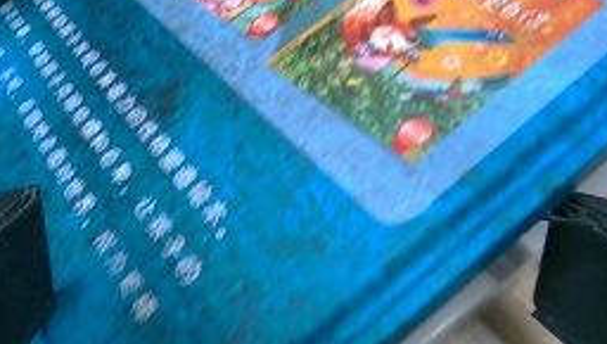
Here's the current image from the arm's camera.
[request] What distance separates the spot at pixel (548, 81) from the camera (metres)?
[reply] 0.096 metres
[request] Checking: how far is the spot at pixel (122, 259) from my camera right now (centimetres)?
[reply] 9.3 centimetres
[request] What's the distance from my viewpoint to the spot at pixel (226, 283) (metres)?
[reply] 0.087 metres
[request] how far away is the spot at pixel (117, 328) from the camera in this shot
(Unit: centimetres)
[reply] 8.6 centimetres
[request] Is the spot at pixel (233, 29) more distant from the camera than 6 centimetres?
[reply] yes
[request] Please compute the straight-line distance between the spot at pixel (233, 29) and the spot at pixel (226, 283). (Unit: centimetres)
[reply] 6.2 centimetres
